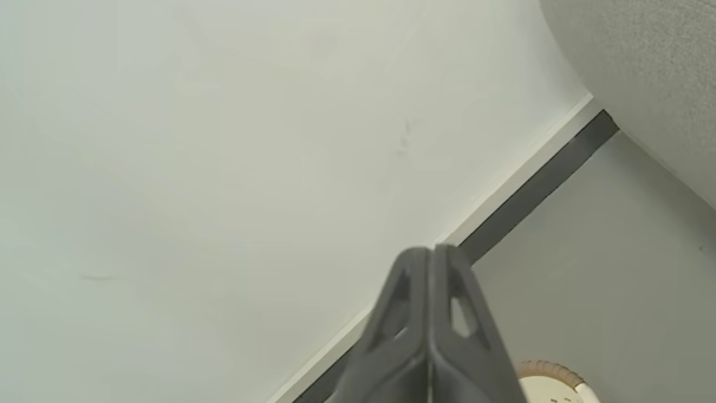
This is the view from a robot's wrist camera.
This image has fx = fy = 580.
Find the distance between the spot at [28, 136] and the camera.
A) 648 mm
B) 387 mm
A
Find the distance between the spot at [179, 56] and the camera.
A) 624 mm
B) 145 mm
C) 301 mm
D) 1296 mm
A
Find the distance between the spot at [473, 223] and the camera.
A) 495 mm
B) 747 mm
B
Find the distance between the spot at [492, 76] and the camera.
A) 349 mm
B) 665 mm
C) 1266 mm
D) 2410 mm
B
